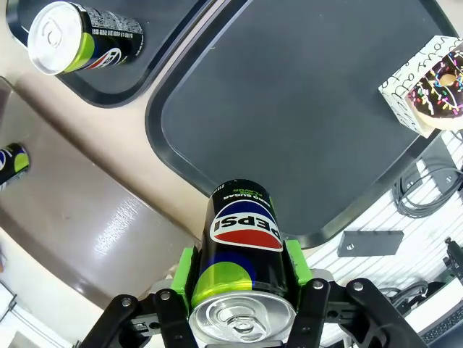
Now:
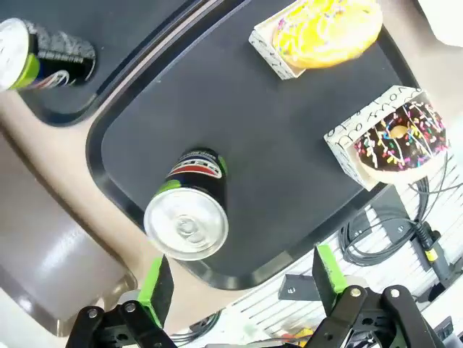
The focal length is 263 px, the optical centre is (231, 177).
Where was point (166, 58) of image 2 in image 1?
[217, 24]
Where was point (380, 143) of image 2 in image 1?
[433, 92]
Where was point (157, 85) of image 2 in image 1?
[212, 52]
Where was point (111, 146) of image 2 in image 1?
[171, 118]
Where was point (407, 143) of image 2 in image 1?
[459, 90]
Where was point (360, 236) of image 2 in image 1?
[412, 188]
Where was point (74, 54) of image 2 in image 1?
[124, 29]
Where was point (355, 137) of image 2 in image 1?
[410, 86]
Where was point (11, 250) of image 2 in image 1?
[70, 239]
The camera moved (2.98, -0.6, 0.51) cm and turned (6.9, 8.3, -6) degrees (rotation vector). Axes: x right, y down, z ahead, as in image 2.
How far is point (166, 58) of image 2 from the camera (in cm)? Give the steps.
Match in image 1: (217, 24)
Lens distortion: too large to triangulate
Depth by eye ≈ 22.9 cm
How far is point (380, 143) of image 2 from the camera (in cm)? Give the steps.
Match in image 1: (433, 92)
Lens distortion: too large to triangulate
Depth by eye ≈ 20.2 cm
